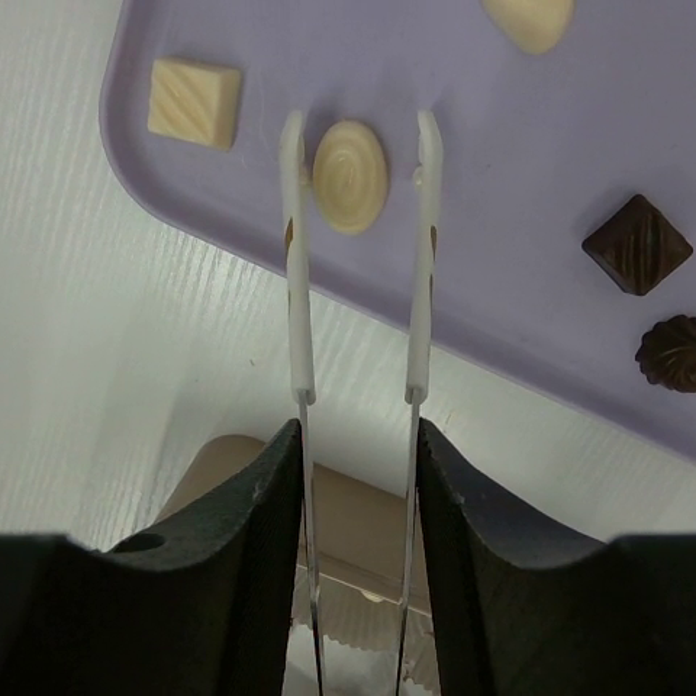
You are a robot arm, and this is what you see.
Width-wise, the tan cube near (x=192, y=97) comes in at 27 mm.
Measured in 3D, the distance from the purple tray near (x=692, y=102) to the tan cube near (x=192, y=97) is 166 mm.
